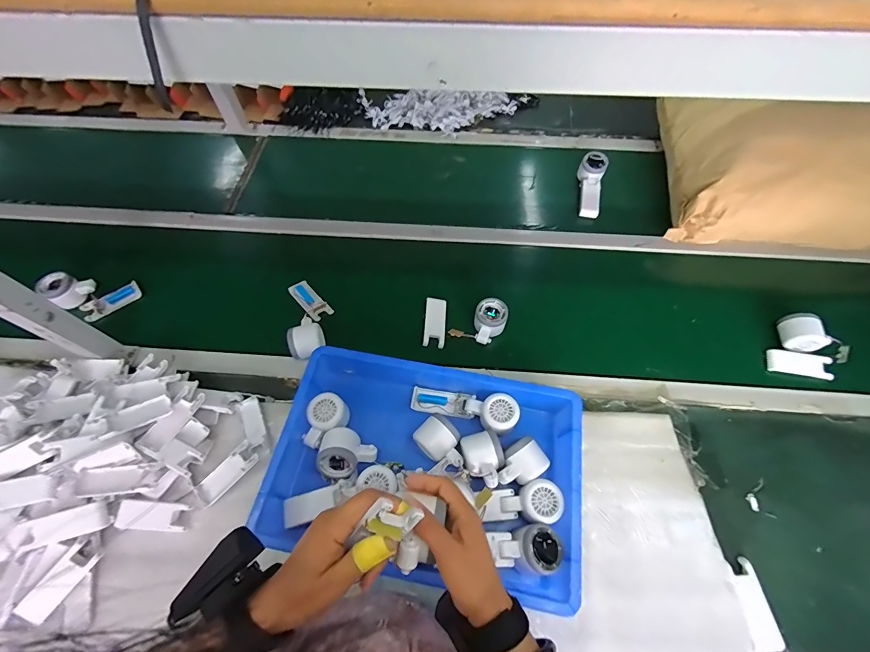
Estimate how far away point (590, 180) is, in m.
0.860
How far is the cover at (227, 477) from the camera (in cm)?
59.3
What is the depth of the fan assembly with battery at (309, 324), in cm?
71.9
